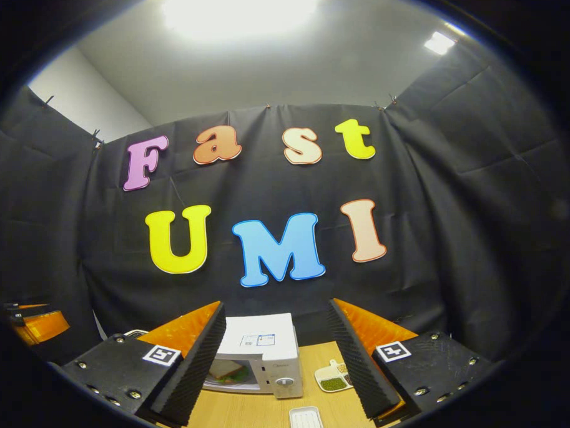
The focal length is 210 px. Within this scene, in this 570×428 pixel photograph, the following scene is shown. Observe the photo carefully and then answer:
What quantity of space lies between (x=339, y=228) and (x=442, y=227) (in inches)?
19.84

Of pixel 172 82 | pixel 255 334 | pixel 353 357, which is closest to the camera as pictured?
pixel 353 357

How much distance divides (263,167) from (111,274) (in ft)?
3.062

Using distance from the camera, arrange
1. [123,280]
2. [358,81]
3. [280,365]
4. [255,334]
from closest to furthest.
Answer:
1. [280,365]
2. [255,334]
3. [123,280]
4. [358,81]

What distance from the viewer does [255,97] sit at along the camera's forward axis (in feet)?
6.192

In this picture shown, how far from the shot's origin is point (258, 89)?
1.759 meters

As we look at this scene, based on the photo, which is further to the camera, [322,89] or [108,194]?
[322,89]

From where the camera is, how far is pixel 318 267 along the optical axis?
30.73 inches

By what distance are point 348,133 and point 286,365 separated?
44.05 inches

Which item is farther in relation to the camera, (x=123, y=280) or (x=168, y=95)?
(x=168, y=95)

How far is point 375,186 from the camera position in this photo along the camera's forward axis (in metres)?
0.882

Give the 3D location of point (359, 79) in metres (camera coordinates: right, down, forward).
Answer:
(0.875, -1.726, 1.639)

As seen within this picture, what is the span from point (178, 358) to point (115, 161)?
3.805 feet

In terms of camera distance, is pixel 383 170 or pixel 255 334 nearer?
pixel 255 334

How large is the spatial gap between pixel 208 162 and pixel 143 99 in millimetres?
1776

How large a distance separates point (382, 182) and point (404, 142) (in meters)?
0.337

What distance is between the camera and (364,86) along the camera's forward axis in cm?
173.5

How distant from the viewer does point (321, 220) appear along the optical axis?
2.719 ft

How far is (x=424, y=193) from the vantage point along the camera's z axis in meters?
0.808

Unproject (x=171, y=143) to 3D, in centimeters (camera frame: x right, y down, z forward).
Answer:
(-56.9, -41.7, 84.2)

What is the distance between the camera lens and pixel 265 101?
1.966 metres

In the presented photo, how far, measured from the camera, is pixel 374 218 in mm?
840

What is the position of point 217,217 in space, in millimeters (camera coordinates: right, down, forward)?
(-275, 13, 784)
